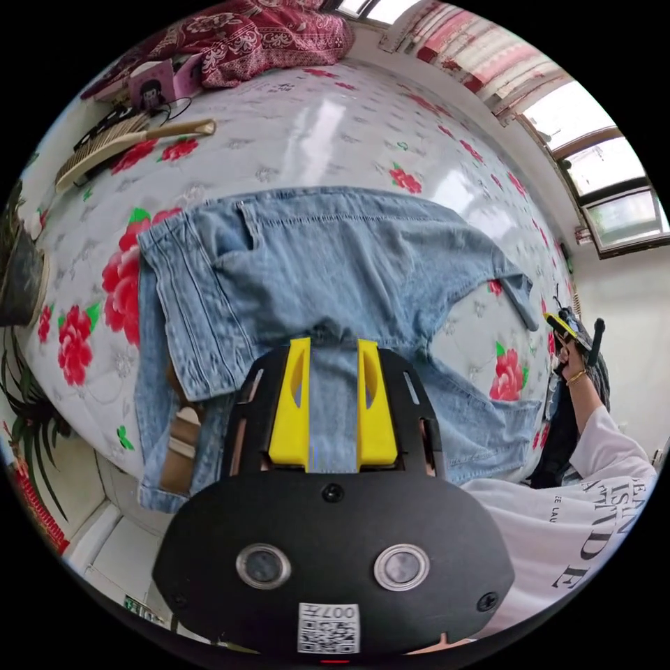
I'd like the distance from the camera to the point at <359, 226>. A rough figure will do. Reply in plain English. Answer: 24 centimeters or so.
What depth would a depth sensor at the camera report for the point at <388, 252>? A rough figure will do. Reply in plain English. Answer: Roughly 25 centimeters.
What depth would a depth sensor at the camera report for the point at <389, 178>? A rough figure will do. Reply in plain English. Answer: 28 centimeters.
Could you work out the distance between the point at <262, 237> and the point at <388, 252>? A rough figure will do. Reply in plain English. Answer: Best guess: 16 centimeters.
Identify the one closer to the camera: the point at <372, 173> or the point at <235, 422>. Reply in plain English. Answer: The point at <235, 422> is closer.
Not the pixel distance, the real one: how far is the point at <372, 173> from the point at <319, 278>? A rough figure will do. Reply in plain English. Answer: It comes to 25 centimeters.
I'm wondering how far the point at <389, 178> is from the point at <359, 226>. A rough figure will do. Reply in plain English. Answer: They're about 16 centimeters apart.
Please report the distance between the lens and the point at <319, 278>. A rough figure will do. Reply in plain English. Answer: Its depth is about 21 centimeters.
